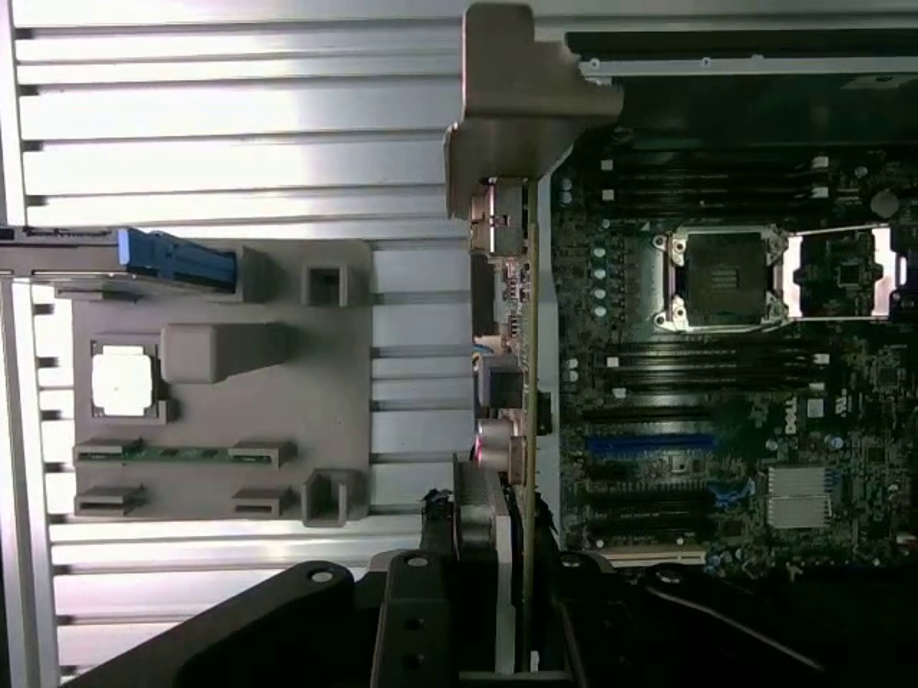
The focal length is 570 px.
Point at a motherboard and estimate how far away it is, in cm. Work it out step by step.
Pixel: (737, 287)
Opposite edges: (734, 149), (734, 575)
Size in pixels = 575 - 149 = 426 px
True size ~ 30.8 cm
Depth = focal length * true size / size in pixels = 570 * 30.8 / 426 = 41.2 cm
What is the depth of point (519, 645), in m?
0.115
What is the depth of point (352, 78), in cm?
41.0
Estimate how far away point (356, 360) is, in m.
0.417
